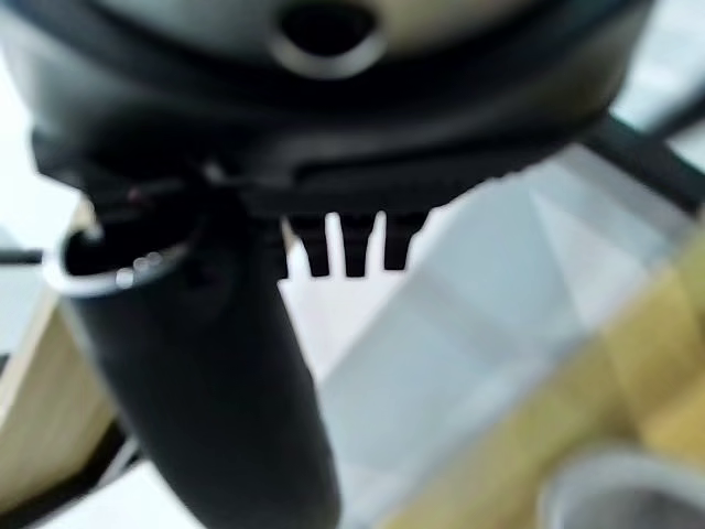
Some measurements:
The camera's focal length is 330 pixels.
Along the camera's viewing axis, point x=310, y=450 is 83 millimeters out.
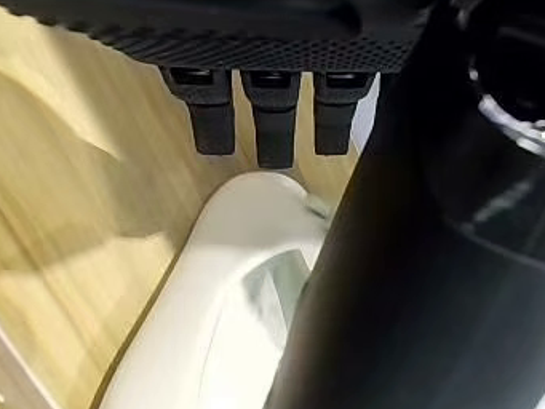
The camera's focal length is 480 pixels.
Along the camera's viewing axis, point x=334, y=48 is 75 millimeters out.
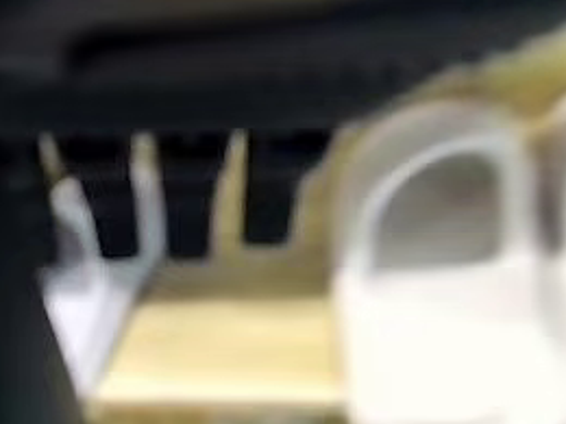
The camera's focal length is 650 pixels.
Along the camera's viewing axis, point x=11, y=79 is 61 millimeters out.
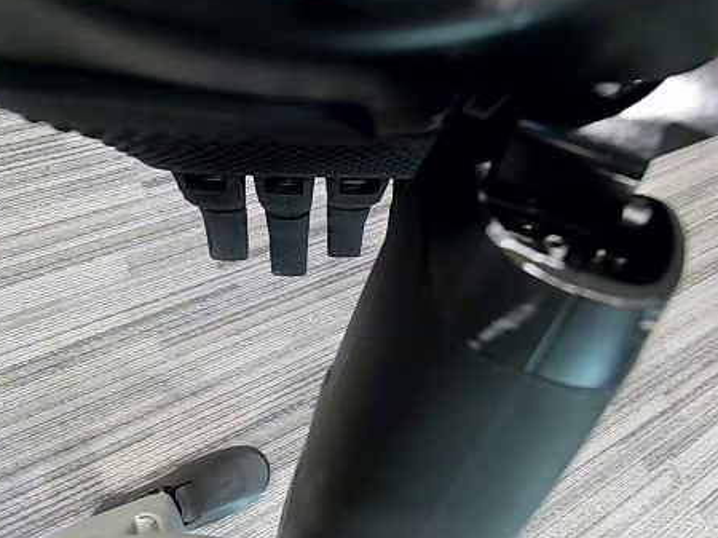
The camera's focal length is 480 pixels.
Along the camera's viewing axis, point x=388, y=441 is 70 millimeters out.
